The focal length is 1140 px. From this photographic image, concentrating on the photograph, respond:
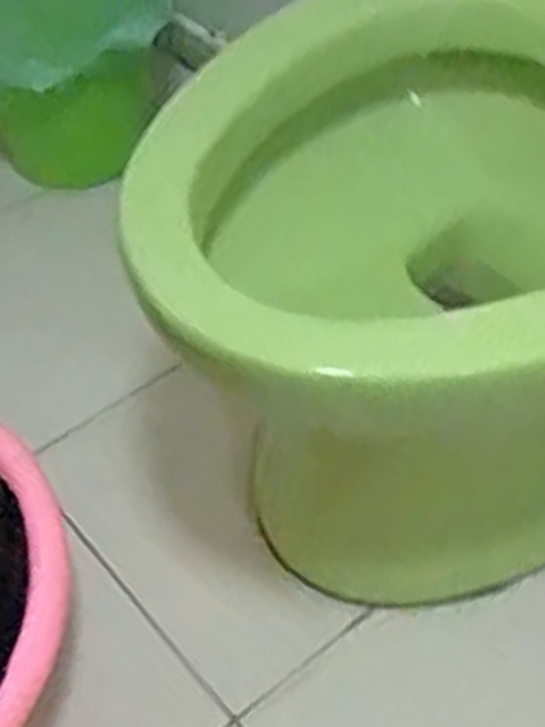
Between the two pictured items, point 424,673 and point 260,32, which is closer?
point 260,32

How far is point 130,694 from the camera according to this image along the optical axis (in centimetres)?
88.1

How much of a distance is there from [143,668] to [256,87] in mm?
449

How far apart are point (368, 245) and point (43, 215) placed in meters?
0.47

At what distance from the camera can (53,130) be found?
1308 millimetres

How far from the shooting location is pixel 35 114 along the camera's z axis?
1.30 meters

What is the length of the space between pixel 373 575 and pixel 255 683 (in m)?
0.12

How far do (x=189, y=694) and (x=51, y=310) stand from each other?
0.47m

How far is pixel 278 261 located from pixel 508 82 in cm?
21.5

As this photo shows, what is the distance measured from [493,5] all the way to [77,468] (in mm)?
503

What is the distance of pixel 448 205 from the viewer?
876 mm

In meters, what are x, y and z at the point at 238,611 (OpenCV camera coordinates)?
(-0.027, 0.194, 0.916)

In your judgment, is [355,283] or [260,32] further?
[355,283]

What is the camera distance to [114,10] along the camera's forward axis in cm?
110.6

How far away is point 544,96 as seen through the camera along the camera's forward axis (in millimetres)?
843

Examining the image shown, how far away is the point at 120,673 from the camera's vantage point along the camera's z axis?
0.89 metres

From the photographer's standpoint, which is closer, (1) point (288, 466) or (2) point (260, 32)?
(2) point (260, 32)

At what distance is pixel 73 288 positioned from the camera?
1197mm

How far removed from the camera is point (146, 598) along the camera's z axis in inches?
35.94

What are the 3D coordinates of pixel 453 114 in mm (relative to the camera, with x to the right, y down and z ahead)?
(135, -186, 842)

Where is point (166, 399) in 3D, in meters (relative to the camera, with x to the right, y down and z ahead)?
(-0.093, 0.031, 0.998)
